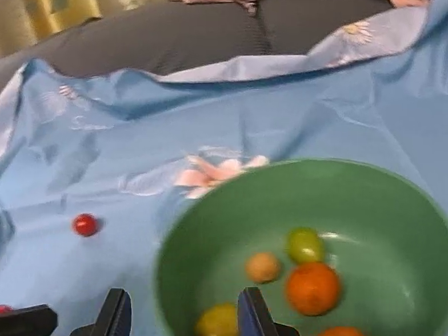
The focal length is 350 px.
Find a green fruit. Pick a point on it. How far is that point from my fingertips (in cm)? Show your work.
Where the fingertips would meet: pixel (190, 303), depth ~ 12.9 cm
Green fruit: pixel (304, 246), depth ~ 27.2 cm
Ahead = object depth - fingertip depth = 27.2 - 12.9 = 14.3 cm
Right of the fingertips ~ 9.4 cm
Down from the fingertips ~ -0.4 cm
Distance = sqrt(ahead**2 + right**2 + down**2) = sqrt(14.3**2 + 9.4**2 + (-0.4)**2) = 17.1 cm
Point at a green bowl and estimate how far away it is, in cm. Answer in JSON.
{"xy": [394, 248], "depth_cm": 24.4}
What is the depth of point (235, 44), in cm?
61.5
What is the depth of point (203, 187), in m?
0.382
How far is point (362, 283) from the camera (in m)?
0.248
